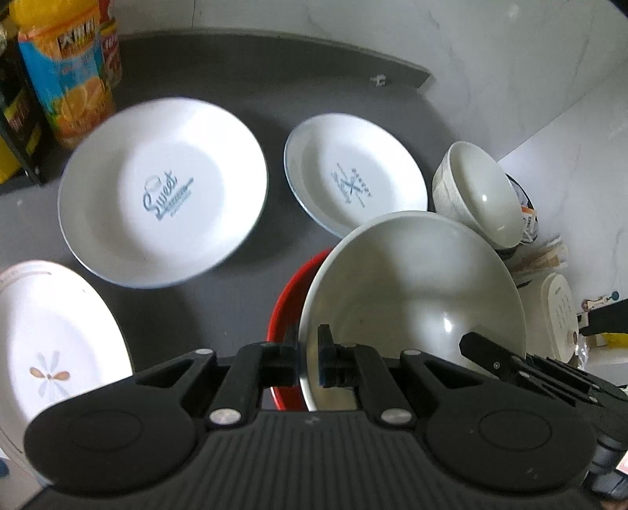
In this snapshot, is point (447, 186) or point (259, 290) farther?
point (447, 186)

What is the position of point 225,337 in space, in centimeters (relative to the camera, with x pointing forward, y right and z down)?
(23.9, -7.4, 6.6)

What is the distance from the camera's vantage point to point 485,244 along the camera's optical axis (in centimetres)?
16.4

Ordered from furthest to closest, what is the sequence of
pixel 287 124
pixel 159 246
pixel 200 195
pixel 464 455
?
pixel 287 124 → pixel 200 195 → pixel 159 246 → pixel 464 455

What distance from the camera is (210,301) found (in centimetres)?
24.4

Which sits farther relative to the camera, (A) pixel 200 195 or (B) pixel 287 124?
(B) pixel 287 124

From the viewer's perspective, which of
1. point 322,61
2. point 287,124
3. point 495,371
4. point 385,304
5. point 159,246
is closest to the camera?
point 495,371

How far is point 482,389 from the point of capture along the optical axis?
64 millimetres

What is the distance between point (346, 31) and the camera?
339mm

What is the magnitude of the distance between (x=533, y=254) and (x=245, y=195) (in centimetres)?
83.1

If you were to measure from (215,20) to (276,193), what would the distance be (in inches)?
10.90

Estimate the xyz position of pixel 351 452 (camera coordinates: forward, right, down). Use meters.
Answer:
(0.048, 0.008, 0.037)

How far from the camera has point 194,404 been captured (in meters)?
0.068

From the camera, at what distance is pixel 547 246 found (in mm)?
620

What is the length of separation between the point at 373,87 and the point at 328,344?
0.457 metres

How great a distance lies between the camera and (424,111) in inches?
17.54

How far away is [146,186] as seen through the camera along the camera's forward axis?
9.81 inches

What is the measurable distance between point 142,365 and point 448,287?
0.824 ft

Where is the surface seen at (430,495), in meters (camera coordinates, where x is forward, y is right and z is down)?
(0.034, 0.020, 0.040)

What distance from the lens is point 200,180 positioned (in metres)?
0.269

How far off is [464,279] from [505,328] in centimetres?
4.7

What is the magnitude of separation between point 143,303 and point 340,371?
0.200 meters
